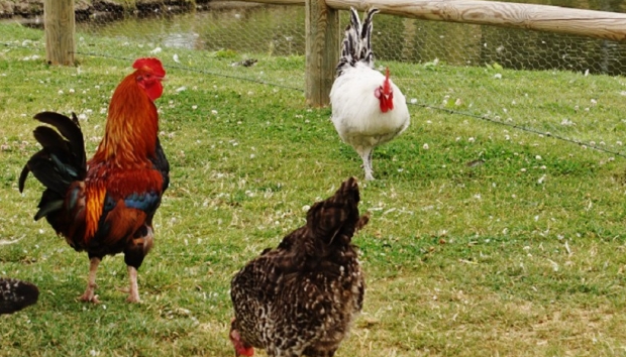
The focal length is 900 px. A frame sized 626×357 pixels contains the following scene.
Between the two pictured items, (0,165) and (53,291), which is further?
(0,165)

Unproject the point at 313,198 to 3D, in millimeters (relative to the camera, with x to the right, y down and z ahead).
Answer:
(4, 159, 7239)

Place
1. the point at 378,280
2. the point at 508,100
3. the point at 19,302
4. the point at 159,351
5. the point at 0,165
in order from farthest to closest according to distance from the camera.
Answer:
the point at 508,100, the point at 0,165, the point at 378,280, the point at 159,351, the point at 19,302

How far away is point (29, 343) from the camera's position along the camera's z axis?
4.75m

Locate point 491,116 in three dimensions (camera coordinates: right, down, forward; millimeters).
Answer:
(1965, -685, 9938)

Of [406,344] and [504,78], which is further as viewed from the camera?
[504,78]

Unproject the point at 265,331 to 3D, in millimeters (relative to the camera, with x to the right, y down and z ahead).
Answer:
(-227, 725, 4241)

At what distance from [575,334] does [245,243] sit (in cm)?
234

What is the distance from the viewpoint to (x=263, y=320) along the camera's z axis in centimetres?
425

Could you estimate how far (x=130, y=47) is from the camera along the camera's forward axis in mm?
14069

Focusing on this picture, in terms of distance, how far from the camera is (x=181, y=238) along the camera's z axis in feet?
20.9

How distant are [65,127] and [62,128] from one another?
0.02 meters

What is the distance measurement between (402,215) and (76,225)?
8.84ft

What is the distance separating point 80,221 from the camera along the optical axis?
5055mm

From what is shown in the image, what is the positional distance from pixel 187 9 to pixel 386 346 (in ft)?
57.4

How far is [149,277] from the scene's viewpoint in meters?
5.70

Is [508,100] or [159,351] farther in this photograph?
[508,100]

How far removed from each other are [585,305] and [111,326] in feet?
9.17

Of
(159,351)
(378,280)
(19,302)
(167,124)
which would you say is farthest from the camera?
(167,124)

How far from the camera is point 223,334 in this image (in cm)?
497

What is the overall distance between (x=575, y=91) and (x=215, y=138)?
17.4 feet

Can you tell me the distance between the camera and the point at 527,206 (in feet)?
23.1

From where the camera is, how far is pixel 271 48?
51.3 feet
